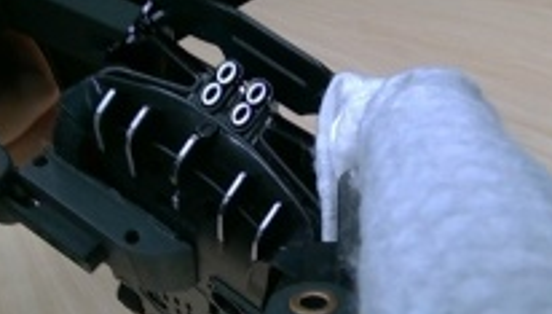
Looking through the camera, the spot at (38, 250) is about 36.1cm away.
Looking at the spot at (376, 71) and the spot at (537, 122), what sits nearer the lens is the spot at (537, 122).
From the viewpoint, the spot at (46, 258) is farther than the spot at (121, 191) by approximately 22.0cm.
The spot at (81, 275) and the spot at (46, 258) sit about 3.6cm from each other.
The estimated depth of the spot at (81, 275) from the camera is 32.8cm.
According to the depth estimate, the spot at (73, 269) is 33.3cm from the camera.
